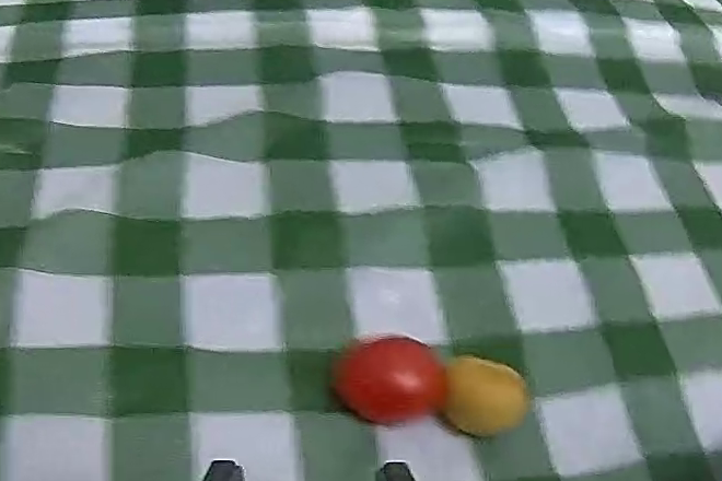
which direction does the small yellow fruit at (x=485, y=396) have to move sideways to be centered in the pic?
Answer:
left
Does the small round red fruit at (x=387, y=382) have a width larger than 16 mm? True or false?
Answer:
True.
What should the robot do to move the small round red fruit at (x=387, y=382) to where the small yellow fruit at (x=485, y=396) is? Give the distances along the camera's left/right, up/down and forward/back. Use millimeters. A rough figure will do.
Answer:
33 to the right; 6 down; 3 forward
